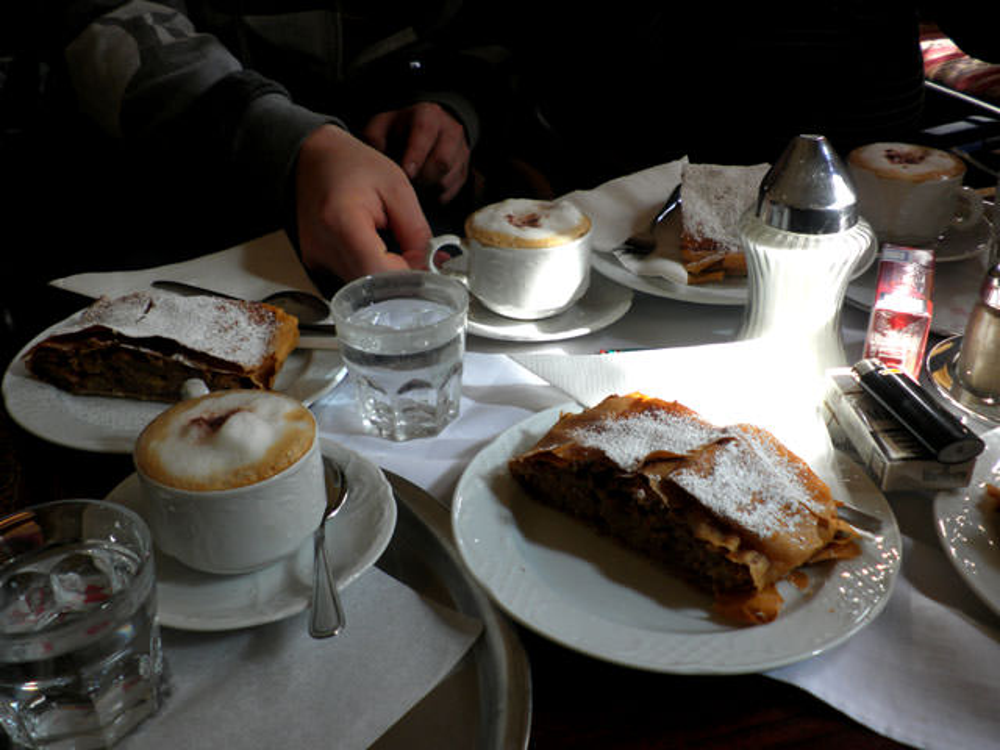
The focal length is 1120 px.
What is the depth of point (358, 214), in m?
0.786
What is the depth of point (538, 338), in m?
0.707
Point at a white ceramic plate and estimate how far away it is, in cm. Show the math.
Location: (639, 589)
Opposite edges: (458, 542), (871, 621)
Apparent size = sqrt((871 - 458)^2 + (621 - 542)^2) = 420 px
Real size: about 18.8 cm
Depth = focal length * real size / apparent size = 1120 * 18.8 / 420 = 50.1 cm
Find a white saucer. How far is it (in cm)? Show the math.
Location: (285, 575)
Opposite edges: (160, 603), (394, 510)
Apparent size = sqrt((394 - 160)^2 + (603 - 510)^2) = 252 px
Real size: about 11.4 cm
Depth = focal length * real size / apparent size = 1120 * 11.4 / 252 = 50.7 cm
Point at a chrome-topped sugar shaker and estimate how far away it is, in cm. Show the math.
Location: (802, 253)
Opposite edges: (802, 369), (811, 135)
Apparent size = sqrt((811 - 802)^2 + (369 - 135)^2) = 234 px
Real size: about 13.2 cm
Depth = focal length * real size / apparent size = 1120 * 13.2 / 234 = 63.2 cm
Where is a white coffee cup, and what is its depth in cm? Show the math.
Location: (232, 480)
Opposite edges: (147, 507), (319, 450)
Apparent size = sqrt((319 - 147)^2 + (507 - 450)^2) = 181 px
Real size: about 8.0 cm
Depth = focal length * real size / apparent size = 1120 * 8.0 / 181 = 49.5 cm
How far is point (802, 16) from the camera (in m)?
1.086
